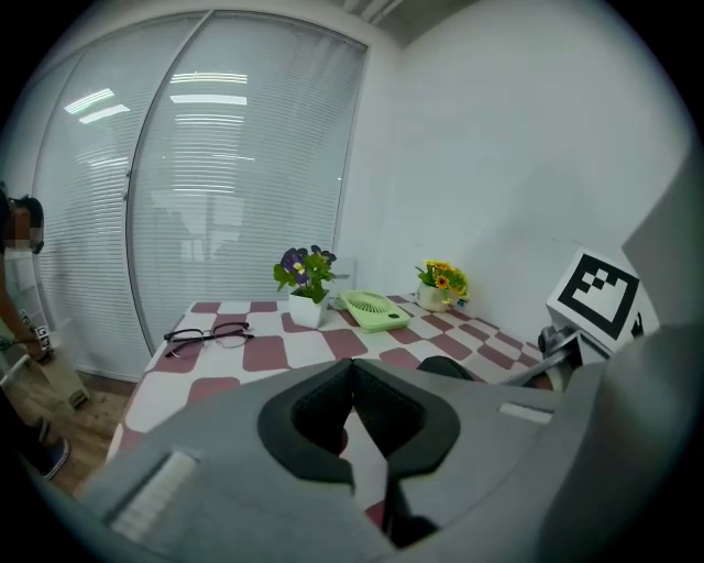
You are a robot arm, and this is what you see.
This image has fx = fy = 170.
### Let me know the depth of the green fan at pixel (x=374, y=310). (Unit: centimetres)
36.5 centimetres.

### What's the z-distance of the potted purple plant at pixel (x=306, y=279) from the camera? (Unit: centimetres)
27.0 centimetres.

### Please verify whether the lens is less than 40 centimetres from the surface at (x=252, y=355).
Yes.

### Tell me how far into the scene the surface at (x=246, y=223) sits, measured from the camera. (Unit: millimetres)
645 millimetres.

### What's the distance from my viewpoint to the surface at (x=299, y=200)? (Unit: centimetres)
72.1 centimetres.

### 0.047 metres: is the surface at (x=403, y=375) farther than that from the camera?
Yes.

